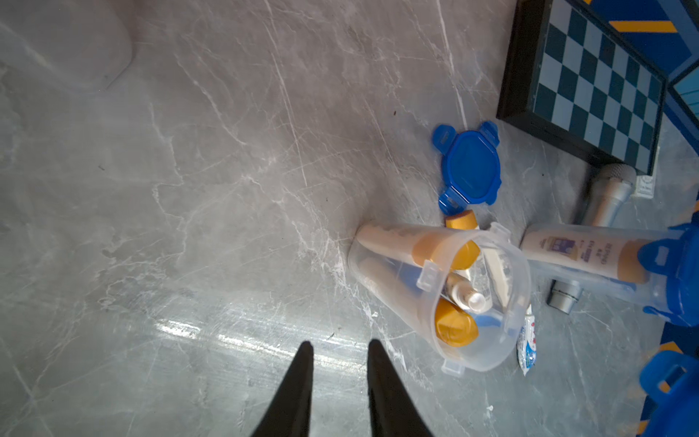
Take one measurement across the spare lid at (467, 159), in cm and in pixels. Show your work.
Physical span ≈ 8.4 cm
Edges: (464, 132), (472, 204)
Span in the image = √((472 − 464)² + (204 − 132)²) = 72 px
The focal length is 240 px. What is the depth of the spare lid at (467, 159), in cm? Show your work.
Distance = focal length × physical span ÷ span in the image = 240 × 8.4 ÷ 72 = 28.0 cm
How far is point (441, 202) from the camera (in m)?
0.300
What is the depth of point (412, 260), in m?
0.165
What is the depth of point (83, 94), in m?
0.183
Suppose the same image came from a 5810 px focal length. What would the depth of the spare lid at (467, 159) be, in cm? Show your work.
Distance = focal length × physical span ÷ span in the image = 5810 × 8.4 ÷ 72 = 677.8 cm
